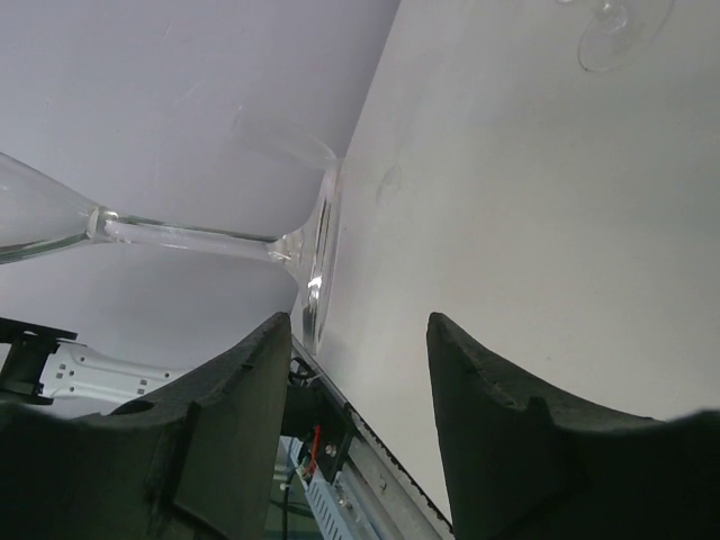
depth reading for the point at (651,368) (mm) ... 233
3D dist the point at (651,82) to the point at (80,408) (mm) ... 833
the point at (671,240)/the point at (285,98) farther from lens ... point at (285,98)
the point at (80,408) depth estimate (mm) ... 693
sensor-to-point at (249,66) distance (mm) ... 749
